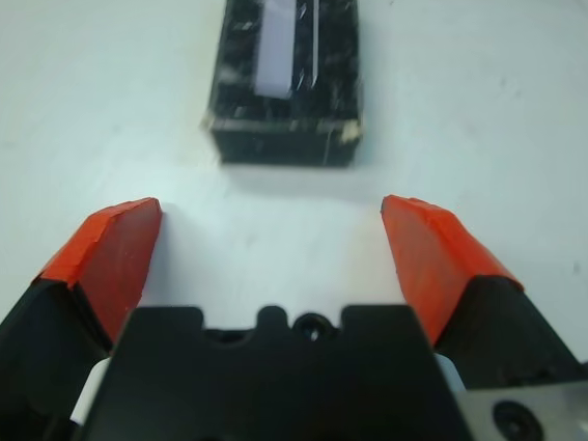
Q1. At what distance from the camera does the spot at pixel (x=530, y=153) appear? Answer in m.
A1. Around 0.132m.

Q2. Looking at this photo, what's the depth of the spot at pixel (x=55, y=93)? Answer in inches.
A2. Around 5.5in.

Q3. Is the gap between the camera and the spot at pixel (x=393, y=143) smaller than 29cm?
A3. Yes.

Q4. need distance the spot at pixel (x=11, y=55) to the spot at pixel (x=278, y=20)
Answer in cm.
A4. Around 13.7cm.

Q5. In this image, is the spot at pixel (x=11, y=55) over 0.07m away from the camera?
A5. Yes.

